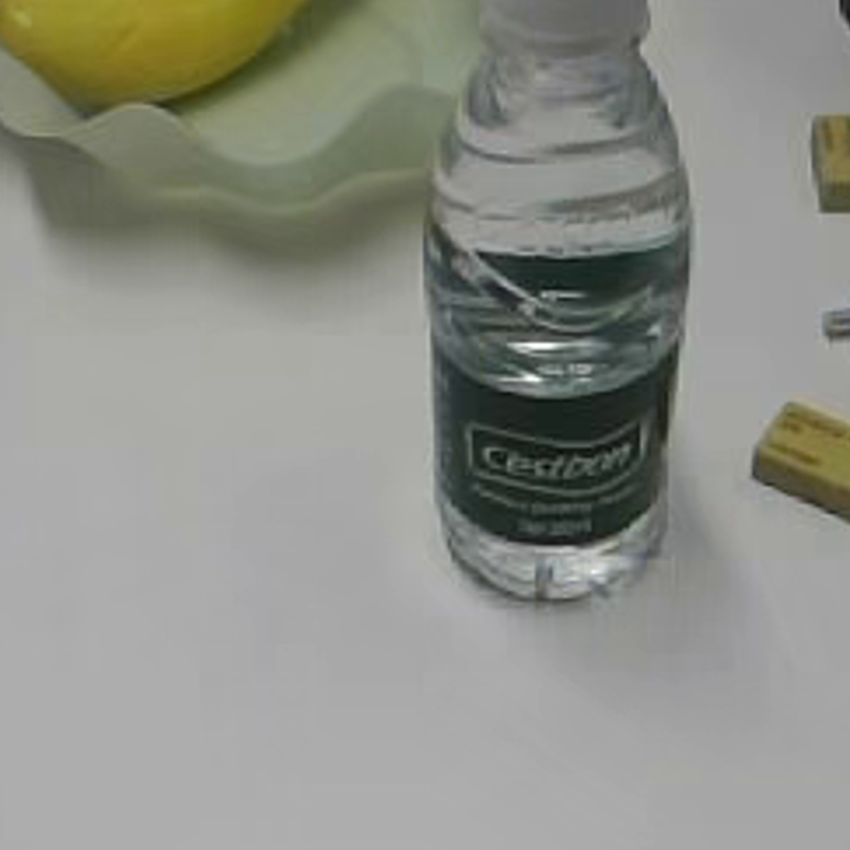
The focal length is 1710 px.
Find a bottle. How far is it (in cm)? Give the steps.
Pixel: (557, 187)
Opposite edges: (428, 246), (687, 246)
Apparent size = 687 - 428 = 259 px
Real size: about 5.4 cm
Distance = focal length * real size / apparent size = 1710 * 5.4 / 259 = 35.7 cm
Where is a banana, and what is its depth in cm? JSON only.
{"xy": [155, 40], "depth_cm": 54.5}
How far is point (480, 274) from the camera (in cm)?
35.4
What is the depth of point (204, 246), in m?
0.527
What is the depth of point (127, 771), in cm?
40.9
